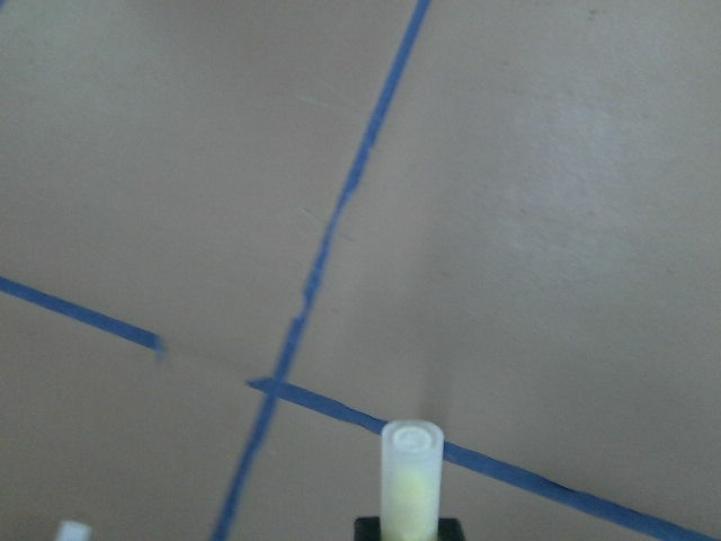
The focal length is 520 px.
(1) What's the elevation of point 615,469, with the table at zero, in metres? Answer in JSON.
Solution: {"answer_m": 0.000}
